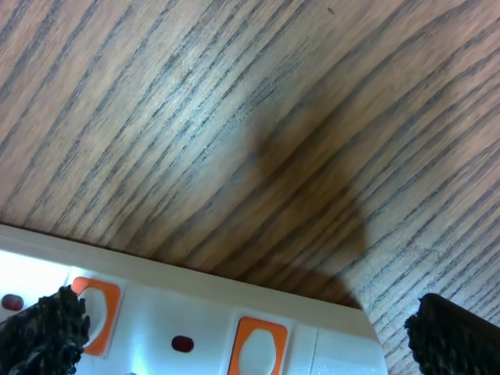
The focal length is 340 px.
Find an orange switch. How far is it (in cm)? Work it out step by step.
Location: (258, 353)
Opposite edges: (234, 345), (284, 354)
Apparent size = √((284 − 234)² + (354 − 345)²) = 51 px
Real size ≈ 1.5 cm
Distance from the camera = focal length × real size ÷ apparent size = 340 × 1.5 ÷ 51 = 10.0 cm
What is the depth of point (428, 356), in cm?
8.8
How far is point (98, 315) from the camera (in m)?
0.104
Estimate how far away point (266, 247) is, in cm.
12.0
